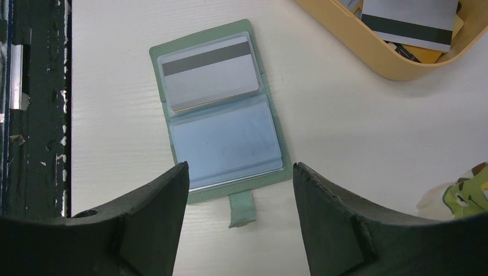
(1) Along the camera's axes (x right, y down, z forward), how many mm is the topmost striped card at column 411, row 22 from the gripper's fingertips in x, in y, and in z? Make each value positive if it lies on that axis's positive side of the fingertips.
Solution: (148, -118, 64)
